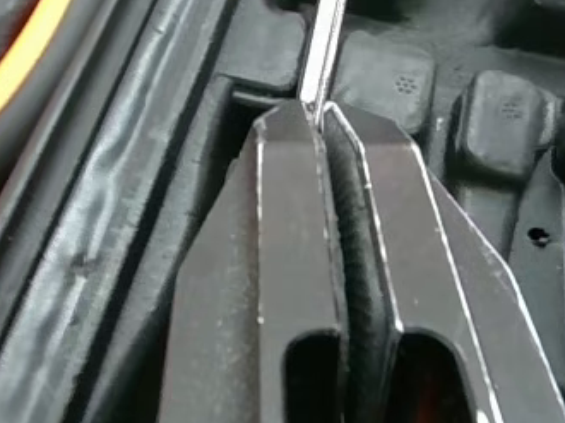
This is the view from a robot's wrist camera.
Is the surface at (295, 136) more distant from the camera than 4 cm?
yes
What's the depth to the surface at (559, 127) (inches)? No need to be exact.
4 in
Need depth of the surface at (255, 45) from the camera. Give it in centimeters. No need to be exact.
11 cm
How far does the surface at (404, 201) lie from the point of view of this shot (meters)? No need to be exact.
0.07 m
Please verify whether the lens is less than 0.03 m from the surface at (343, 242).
no
